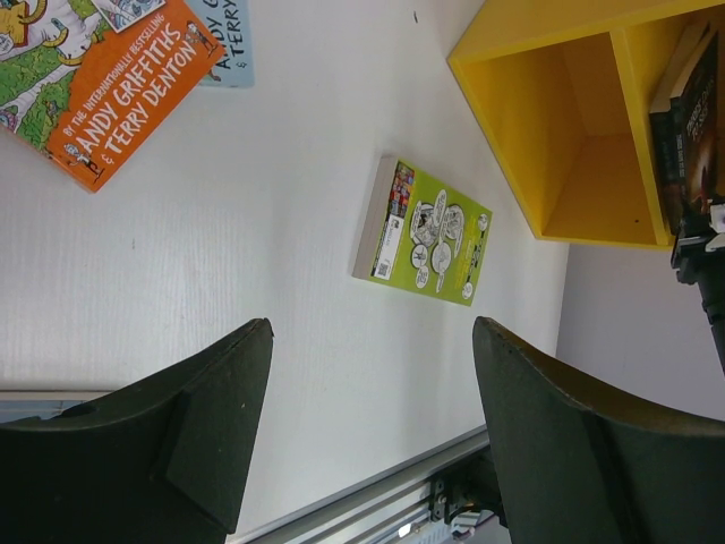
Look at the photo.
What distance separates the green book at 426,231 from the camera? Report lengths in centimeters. 49.9 centimeters
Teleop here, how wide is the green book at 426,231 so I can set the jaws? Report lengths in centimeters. 12.9 centimeters
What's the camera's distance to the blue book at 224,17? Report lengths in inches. 12.7 inches
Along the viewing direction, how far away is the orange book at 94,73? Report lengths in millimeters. 252 millimeters
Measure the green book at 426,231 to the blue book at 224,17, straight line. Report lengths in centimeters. 28.4 centimeters
